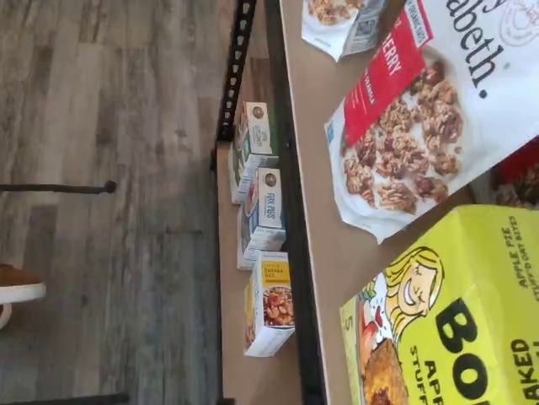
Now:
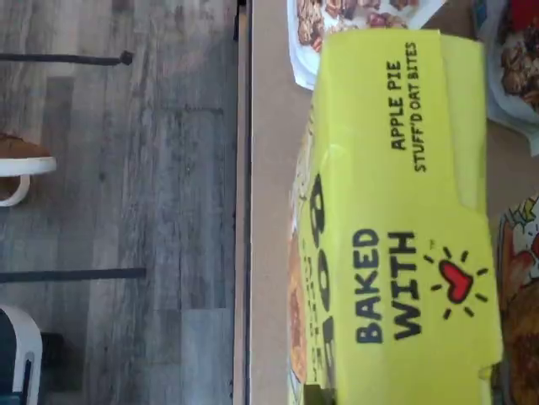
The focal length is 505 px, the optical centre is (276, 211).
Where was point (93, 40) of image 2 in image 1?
[77, 171]
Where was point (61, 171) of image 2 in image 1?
[47, 297]
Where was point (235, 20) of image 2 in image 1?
[212, 153]
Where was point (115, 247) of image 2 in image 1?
[98, 373]
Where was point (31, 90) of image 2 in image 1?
[15, 218]
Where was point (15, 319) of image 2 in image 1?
out of view
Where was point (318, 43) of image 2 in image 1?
[367, 193]
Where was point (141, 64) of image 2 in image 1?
[124, 192]
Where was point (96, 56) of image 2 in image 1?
[80, 185]
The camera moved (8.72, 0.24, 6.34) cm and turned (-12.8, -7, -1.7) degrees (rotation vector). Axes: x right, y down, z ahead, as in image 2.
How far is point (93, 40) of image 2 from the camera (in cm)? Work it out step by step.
In image 1: (77, 171)
Lens distortion: small
With the camera's turn undone = (77, 171) rotated by (12.8, 7, 1.7) degrees = (141, 52)
Parallax in x = 141 - 93 = 48 px
Pixels from centre = 141 - 276 = -135 px
Depth = (focal length × move right - pixels from centre × move ahead) / parallax = (505 × 8.72 - (-135) × 6.34) / 48 = (4403.6 - (-855.9)) / 48 = 5259.5 / 48 = 109.6 cm
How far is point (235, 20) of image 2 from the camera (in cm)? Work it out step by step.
In image 1: (212, 153)
Lens distortion: small
With the camera's turn undone = (212, 153) rotated by (12.8, 7, 1.7) degrees = (276, 33)
Parallax in x = 276 - 235 = 41 px
Pixels from centre = 276 - 276 = 0 px
Depth = (focal length × move right - pixels from centre × move ahead) / parallax = (505 × 8.72 - 0 × 6.34) / 41 = (4403.6 - 0) / 41 = 4403.6 / 41 = 107.4 cm
